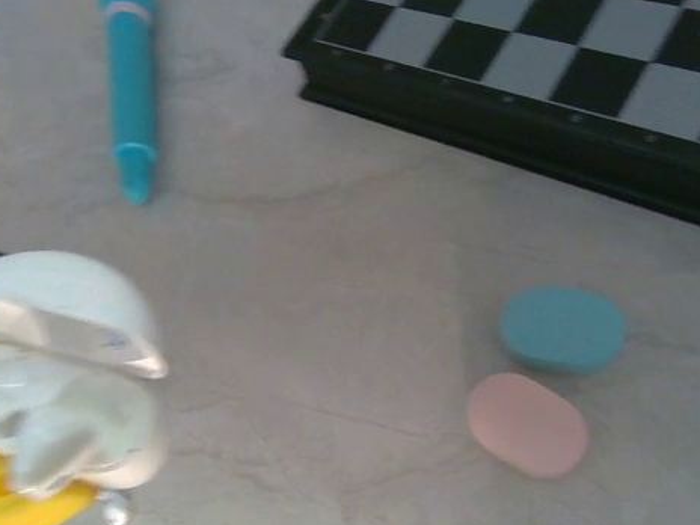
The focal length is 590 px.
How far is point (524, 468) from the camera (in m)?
0.289
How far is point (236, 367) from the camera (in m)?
0.372
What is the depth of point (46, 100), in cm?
51.8
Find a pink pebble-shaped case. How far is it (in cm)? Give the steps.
Pixel: (522, 424)
Edge pixels: (473, 393), (580, 458)
Span in the image = sqrt((580 - 473)^2 + (458 - 393)^2) = 125 px
Physical span: about 5.8 cm
Depth = focal length * physical span / span in the image = 590 * 5.8 / 125 = 27.4 cm
